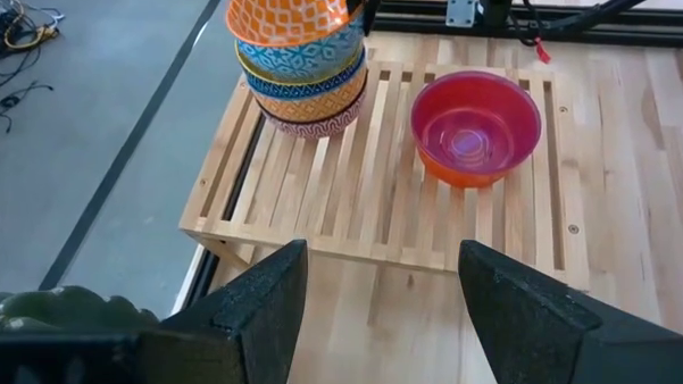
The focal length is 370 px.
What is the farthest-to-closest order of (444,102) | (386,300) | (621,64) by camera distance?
1. (621,64)
2. (386,300)
3. (444,102)

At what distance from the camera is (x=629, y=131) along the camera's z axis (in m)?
0.557

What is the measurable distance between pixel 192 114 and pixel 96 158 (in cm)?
49.4

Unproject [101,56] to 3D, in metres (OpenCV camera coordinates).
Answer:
(-1.372, -0.777, 2.120)

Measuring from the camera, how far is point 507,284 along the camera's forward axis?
0.257ft

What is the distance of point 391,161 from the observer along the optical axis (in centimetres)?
39.1

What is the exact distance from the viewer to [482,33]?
26.48 inches

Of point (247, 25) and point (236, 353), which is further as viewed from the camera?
point (247, 25)

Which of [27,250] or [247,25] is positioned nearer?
[247,25]

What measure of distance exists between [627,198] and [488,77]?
324mm

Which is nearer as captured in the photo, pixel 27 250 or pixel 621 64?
pixel 621 64

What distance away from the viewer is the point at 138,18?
7.328ft

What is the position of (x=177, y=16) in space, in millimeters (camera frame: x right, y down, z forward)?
(-977, -1050, 2206)

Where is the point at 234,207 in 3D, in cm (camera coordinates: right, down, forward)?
(-11.3, 1.6, 39.5)

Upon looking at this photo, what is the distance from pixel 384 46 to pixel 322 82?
1.411 ft

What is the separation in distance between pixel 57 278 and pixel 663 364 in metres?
1.913

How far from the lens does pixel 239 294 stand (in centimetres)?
7.1

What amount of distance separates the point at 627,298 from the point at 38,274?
1.942 meters

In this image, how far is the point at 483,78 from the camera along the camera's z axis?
1.188ft

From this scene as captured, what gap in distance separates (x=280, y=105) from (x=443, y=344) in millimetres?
347

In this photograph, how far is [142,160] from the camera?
1.743 m

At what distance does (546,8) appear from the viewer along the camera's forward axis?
66.5cm

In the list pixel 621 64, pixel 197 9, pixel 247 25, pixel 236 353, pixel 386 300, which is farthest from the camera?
pixel 197 9
